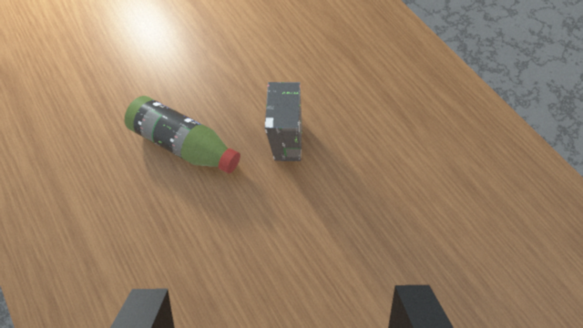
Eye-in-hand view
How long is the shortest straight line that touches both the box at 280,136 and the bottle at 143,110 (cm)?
4.2cm.
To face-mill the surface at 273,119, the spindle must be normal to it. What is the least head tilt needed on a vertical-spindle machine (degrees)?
0 deg.
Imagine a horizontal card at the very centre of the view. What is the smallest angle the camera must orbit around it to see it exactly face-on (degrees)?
19 deg.
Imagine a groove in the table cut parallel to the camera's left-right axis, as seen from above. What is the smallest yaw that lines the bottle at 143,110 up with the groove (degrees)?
29 deg.
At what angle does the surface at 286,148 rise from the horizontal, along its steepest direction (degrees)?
90 deg.
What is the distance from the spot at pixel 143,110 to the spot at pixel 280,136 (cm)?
18.8cm.
